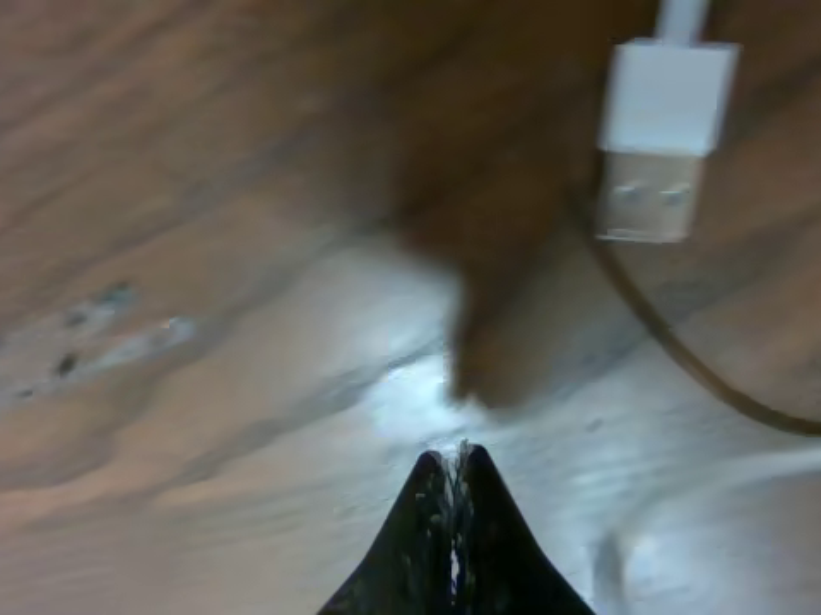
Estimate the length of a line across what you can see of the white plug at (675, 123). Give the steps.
Actual size ≈ 1.7 cm
Endpoints: (605, 107), (717, 133)
Apparent size = sqrt((717 - 605)^2 + (133 - 107)^2) = 115 px
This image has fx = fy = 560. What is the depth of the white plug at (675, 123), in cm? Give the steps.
Distance from the camera = focal length * actual size / apparent size = 560 * 1.7 / 115 = 8.3 cm
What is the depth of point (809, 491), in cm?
10.8
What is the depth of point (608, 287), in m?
0.096
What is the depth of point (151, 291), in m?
0.111
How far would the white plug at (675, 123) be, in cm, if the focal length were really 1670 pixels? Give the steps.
Distance from the camera = focal length * actual size / apparent size = 1670 * 1.7 / 115 = 24.7 cm
